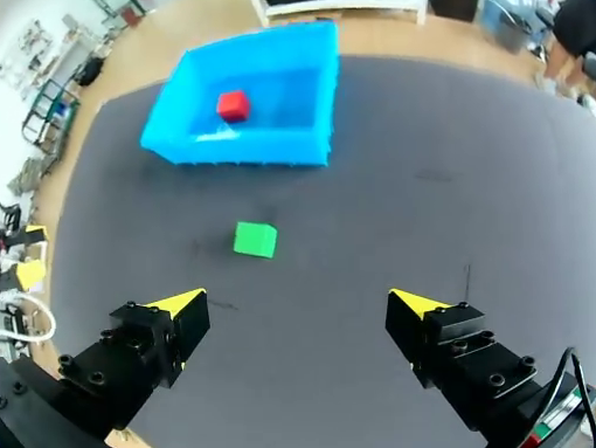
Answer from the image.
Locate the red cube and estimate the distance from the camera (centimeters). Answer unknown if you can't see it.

x=234, y=105, 27.0 centimeters

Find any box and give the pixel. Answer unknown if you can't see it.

x=238, y=149

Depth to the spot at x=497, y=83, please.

It's 21.9 centimeters away.

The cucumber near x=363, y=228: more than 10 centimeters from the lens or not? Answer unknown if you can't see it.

unknown

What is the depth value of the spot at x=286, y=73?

I'd say 29.9 centimeters.

